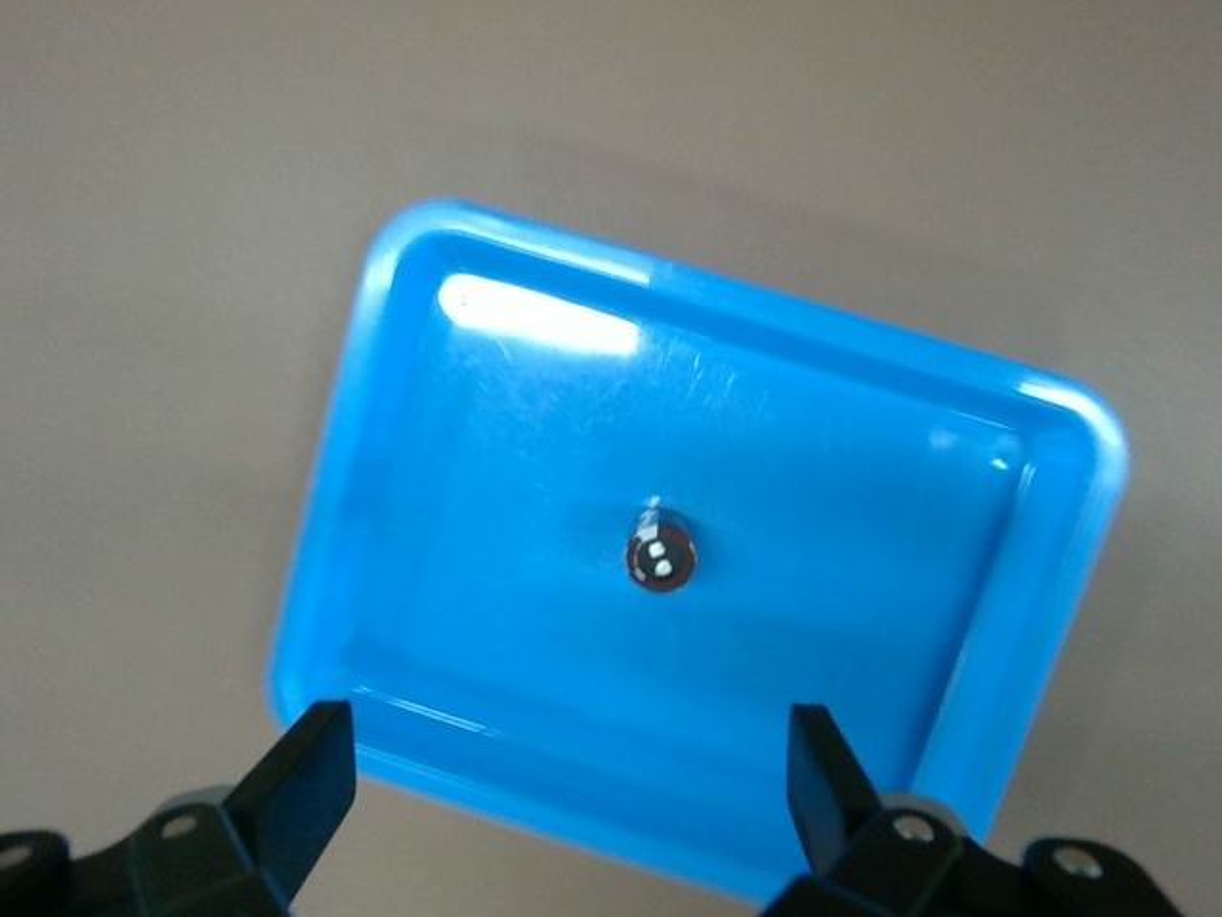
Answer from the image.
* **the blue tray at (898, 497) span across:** 33 cm
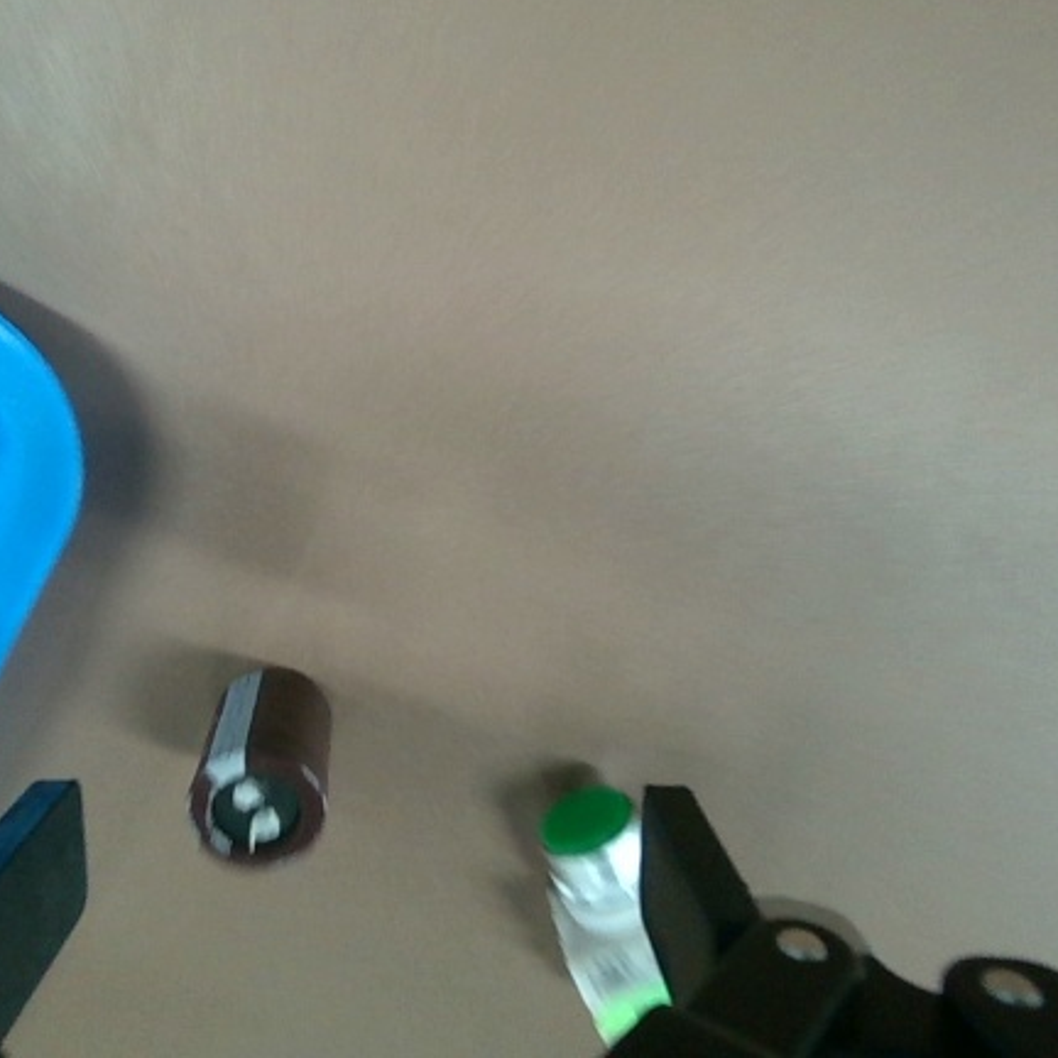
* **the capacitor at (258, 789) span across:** 3 cm
